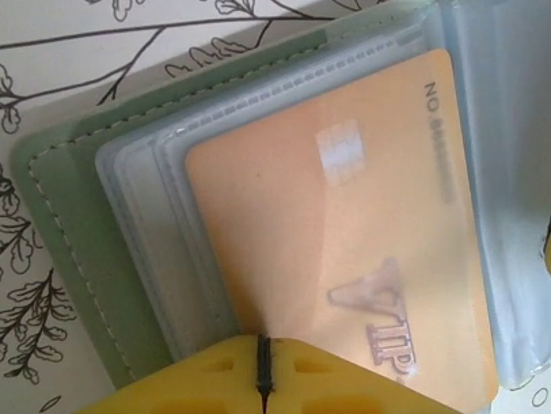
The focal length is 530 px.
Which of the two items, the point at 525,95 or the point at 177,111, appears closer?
the point at 177,111

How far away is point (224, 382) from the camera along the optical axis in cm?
7.6

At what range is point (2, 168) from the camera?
79mm

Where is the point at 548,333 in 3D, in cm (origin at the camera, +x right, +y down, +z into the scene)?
(6.9, 3.2, 13.8)

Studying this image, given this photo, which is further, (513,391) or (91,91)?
(513,391)

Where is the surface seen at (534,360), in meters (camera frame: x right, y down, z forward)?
(0.066, 0.039, 0.139)

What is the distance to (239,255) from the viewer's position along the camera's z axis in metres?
0.091

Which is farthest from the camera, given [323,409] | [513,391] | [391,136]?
[513,391]

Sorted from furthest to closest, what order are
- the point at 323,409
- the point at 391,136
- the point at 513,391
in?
the point at 513,391, the point at 391,136, the point at 323,409

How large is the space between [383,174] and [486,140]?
3.2 cm

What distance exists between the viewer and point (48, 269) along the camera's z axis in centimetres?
8.6

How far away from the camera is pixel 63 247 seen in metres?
0.086

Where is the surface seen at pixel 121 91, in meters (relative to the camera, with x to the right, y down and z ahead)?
(-0.025, -0.019, 0.085)

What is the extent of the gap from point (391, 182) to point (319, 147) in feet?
0.057

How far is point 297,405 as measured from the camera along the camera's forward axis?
0.235 feet

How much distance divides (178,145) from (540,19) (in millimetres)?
86

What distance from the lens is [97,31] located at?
0.266ft

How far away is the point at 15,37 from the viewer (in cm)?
7.6

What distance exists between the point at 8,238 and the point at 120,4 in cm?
4.1

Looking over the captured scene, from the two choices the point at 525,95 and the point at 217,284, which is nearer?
the point at 217,284

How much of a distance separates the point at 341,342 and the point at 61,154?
6.2 cm

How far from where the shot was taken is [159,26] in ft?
0.281

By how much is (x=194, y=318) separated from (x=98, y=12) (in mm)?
53
